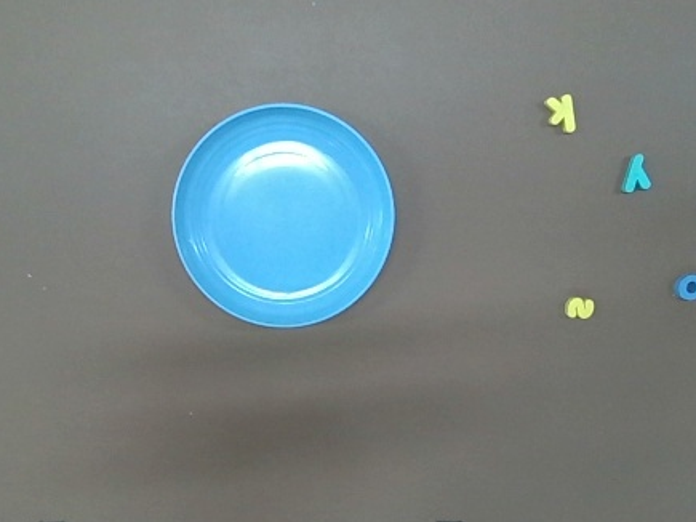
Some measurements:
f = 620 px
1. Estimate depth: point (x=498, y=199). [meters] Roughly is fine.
0.59 m
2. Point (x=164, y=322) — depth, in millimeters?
575 mm
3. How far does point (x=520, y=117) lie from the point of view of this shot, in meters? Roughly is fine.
0.58 m
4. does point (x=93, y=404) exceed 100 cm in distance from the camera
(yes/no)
No
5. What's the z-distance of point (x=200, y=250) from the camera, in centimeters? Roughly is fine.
56 cm
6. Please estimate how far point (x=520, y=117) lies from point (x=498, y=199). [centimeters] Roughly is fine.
7 cm
